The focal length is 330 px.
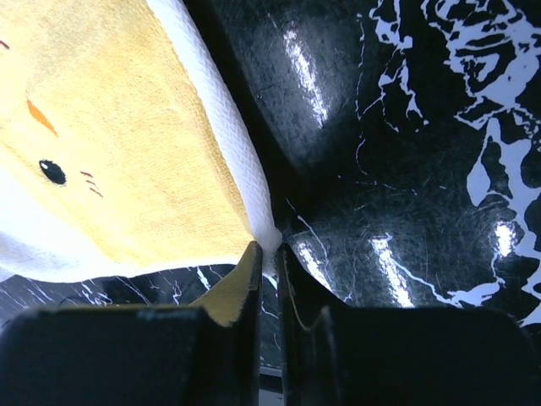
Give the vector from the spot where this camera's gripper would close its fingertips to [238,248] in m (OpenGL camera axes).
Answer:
(-0.017, -0.003, -0.026)

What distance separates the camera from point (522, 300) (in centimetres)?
12.6

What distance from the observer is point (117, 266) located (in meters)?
0.247

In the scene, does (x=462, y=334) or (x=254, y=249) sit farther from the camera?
(x=254, y=249)

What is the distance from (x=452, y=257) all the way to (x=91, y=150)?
0.180 meters

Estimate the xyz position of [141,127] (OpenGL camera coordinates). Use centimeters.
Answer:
(-6.0, 3.6, -15.0)

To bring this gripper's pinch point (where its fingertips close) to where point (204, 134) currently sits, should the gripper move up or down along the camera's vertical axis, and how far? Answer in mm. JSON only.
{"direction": "up", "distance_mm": 49}

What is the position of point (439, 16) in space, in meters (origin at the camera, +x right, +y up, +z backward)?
(0.042, 0.048, -0.083)

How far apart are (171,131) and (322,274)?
0.320ft

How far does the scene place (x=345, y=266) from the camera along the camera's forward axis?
6.02 inches

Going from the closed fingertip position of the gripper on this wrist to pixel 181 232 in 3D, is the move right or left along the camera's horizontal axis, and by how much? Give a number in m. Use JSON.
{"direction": "left", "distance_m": 0.051}

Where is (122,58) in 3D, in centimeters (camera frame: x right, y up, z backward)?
(-6.0, 5.9, -13.1)

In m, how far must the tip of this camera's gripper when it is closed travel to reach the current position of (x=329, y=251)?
0.027

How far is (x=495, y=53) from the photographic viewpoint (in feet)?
0.271

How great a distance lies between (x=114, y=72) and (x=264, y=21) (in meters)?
0.073

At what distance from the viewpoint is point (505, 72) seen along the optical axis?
0.277 feet

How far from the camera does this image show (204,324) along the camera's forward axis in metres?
0.039

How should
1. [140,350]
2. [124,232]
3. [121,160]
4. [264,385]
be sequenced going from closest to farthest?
[140,350] < [121,160] < [124,232] < [264,385]

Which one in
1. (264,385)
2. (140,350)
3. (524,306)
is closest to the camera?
(140,350)

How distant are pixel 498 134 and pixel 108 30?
13.9 cm

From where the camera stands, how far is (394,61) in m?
0.093

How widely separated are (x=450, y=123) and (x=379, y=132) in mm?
21

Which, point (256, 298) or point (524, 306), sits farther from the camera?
point (524, 306)

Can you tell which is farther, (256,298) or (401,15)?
(256,298)

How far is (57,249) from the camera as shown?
0.279 metres

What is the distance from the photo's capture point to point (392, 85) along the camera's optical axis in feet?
0.319

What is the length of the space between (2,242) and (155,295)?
0.173 m
